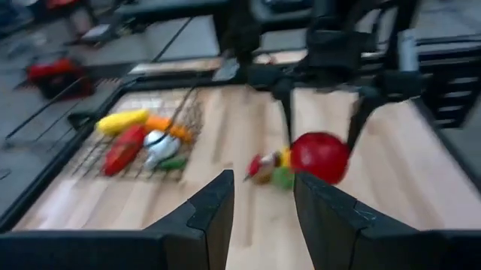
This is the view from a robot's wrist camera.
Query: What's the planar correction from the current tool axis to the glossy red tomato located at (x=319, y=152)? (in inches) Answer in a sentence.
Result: To line the gripper up with the glossy red tomato located at (x=319, y=152) in its own frame, it should move 2.9 in right and 2.0 in down.
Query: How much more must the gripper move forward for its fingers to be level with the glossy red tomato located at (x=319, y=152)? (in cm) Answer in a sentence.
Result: Ignoring sideways offset, the glossy red tomato located at (x=319, y=152) is ahead of the fingertips along the gripper's axis by 14.9 cm.
